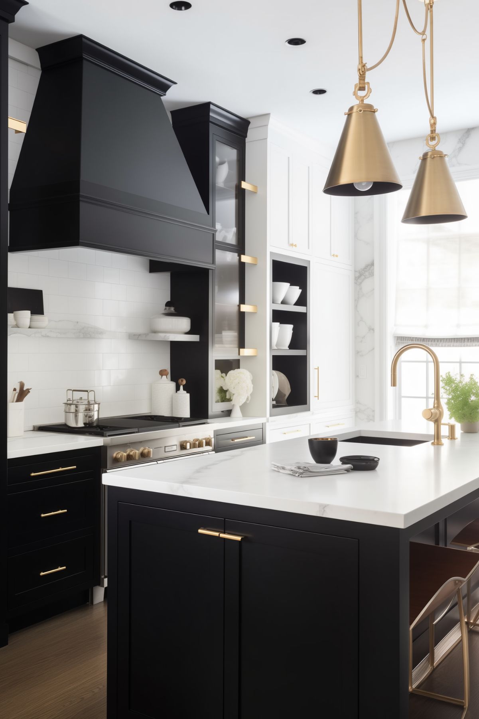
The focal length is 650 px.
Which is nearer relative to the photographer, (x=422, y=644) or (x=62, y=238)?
(x=422, y=644)

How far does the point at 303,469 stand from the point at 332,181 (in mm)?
907

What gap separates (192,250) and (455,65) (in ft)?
6.72

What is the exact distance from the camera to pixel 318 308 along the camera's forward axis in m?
5.57

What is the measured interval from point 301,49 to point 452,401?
7.30ft

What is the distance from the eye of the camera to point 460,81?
174 inches

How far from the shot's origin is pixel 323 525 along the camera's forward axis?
170 cm

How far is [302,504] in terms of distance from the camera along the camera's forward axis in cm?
172

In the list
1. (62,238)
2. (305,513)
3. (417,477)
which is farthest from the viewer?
(62,238)

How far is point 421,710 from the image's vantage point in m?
2.42

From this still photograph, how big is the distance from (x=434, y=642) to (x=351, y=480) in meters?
1.04

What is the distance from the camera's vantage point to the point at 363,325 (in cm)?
607

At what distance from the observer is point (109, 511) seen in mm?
2125

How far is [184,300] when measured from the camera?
15.7 ft

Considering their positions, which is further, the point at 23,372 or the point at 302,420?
the point at 302,420

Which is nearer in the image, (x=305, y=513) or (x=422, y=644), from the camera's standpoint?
(x=305, y=513)

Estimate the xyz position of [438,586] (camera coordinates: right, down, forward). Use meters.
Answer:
(0.65, 0.74, 2.13)

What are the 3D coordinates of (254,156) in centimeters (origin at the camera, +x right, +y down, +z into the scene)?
(12, -154, 498)

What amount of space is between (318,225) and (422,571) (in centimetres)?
378

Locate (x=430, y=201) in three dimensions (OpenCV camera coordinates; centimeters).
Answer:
(73, -60, 250)

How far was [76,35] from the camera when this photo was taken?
3635 millimetres

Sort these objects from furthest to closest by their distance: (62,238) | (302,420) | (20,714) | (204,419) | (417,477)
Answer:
(302,420) > (204,419) > (62,238) > (20,714) > (417,477)

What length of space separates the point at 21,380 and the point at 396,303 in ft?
11.3
